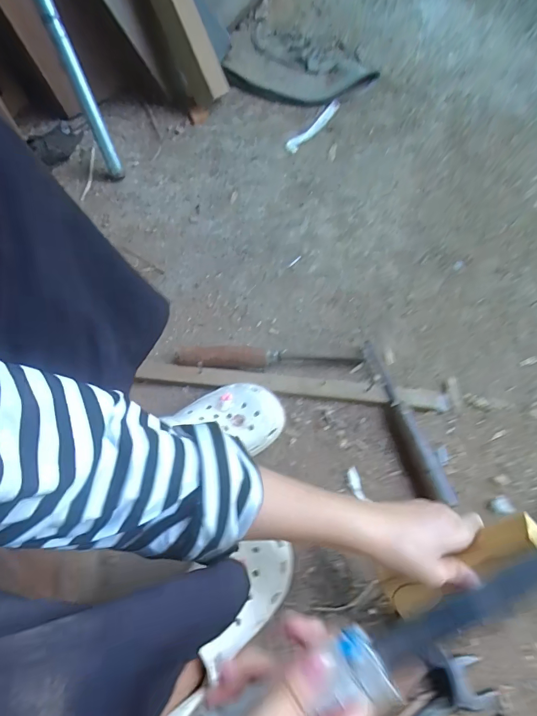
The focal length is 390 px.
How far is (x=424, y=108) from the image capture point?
0.825 metres

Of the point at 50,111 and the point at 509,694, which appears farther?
the point at 50,111

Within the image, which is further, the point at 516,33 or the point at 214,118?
the point at 516,33

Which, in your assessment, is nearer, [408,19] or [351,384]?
[351,384]

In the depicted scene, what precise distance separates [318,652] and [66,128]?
0.980 metres

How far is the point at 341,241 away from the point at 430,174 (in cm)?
24.1

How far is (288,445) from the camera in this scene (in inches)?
20.87

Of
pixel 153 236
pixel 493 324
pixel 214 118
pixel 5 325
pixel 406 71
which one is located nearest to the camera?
pixel 5 325

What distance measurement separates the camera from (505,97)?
85.0 centimetres

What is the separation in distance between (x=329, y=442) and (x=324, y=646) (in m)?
0.326

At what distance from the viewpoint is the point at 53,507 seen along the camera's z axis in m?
0.207

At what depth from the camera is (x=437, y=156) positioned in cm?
76.6

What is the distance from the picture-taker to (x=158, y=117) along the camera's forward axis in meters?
0.836

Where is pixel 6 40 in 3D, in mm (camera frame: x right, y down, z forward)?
(-473, -575, 710)

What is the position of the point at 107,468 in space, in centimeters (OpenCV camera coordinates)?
(-9.4, 6.5, 23.0)

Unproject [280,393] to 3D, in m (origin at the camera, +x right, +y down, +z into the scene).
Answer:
(0.017, 0.051, 0.556)

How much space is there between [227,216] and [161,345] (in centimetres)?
26.7

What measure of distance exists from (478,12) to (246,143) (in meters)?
0.684

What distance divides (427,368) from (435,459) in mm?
136

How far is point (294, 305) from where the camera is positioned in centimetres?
62.0

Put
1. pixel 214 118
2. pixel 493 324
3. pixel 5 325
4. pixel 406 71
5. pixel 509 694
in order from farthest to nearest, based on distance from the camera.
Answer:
1. pixel 406 71
2. pixel 214 118
3. pixel 493 324
4. pixel 509 694
5. pixel 5 325

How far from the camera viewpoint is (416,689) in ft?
1.348

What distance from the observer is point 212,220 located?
696 millimetres
